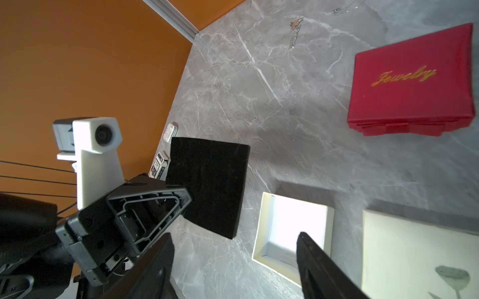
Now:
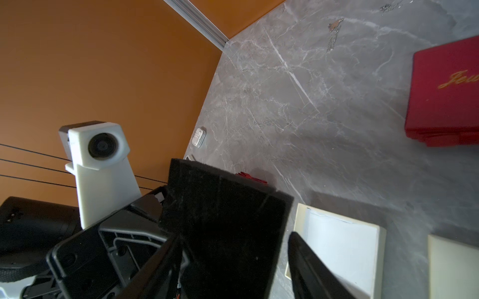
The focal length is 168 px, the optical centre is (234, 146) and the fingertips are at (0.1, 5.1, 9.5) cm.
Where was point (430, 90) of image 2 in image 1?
[366, 87]
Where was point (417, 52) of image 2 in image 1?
[358, 54]
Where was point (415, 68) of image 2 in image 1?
[356, 68]
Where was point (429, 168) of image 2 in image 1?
[366, 154]
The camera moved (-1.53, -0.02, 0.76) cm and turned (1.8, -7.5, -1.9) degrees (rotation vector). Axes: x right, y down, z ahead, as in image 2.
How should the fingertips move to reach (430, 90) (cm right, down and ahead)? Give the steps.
Match in image 1: (366, 87)
Lens distortion: small
Without the rotation = (366, 87) rotated by (-1.8, 7.5, 1.9) degrees = (406, 91)
Shift in x = 406 − 430 = -24 px
Pixels from centre = 406 − 234 = 172 px
Depth = (focal length × move right − pixels from centre × move ahead) / shift = (168 × (-1.53) − 172 × 0.76) / (-24) = (-257.04 − 130.72) / (-24) = -387.76 / (-24) = 16.2 cm
Right of the camera ≈ 19.0 cm
Down from the camera ≈ -5.0 cm
Offset = (right, down, depth) − fingertips = (19.0, -5.0, 16.2) − (0.1, 5.1, 9.5) = (18.9, -10.1, 6.7) cm
Between the fingers? no
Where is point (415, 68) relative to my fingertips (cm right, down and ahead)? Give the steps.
Match in image 1: (356, 68)
Lens distortion: small
Without the rotation = (356, 68) rotated by (-1.8, 7.5, 1.9) degrees = (394, 71)
Shift in x = 394 − 415 = -21 px
Pixels from centre = 394 − 234 = 160 px
Depth = (focal length × move right − pixels from centre × move ahead) / shift = (168 × (-1.53) − 160 × 0.76) / (-21) = (-257.04 − 121.6) / (-21) = -378.64 / (-21) = 18.0 cm
Right of the camera ≈ 19.5 cm
Down from the camera ≈ -7.7 cm
Offset = (right, down, depth) − fingertips = (19.5, -7.7, 18.0) − (0.1, 5.1, 9.5) = (19.4, -12.8, 8.5) cm
Between the fingers? no
